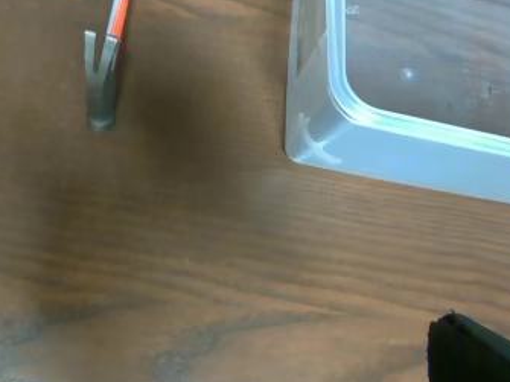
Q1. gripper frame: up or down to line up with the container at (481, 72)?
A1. Move down.

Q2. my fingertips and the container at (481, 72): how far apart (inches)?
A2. I'd put it at 13.5 inches.

